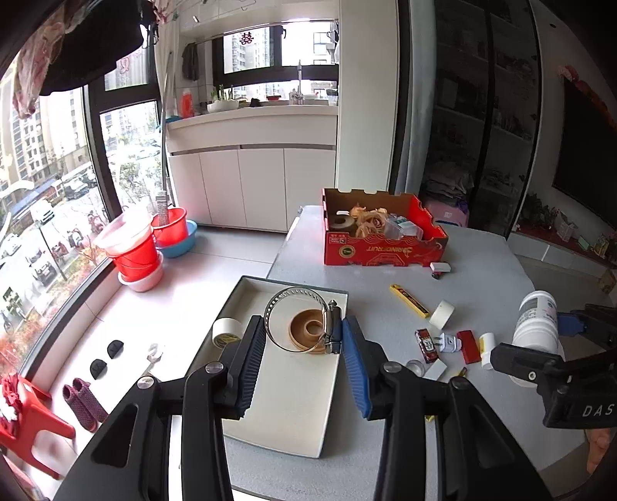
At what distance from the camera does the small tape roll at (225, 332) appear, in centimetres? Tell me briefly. 33cm.
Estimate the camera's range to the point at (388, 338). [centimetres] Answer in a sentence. The point at (388, 338) sits about 37cm away.
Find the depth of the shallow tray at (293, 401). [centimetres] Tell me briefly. About 29cm.
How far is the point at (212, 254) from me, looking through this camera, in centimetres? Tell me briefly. Depth: 146cm.
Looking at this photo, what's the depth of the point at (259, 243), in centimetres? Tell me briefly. Estimated at 153cm.
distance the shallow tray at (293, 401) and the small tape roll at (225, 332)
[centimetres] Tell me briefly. About 14cm, straight-line.
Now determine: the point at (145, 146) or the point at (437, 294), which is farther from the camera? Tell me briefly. Probably the point at (145, 146).
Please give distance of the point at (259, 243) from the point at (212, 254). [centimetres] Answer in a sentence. It's about 32cm.
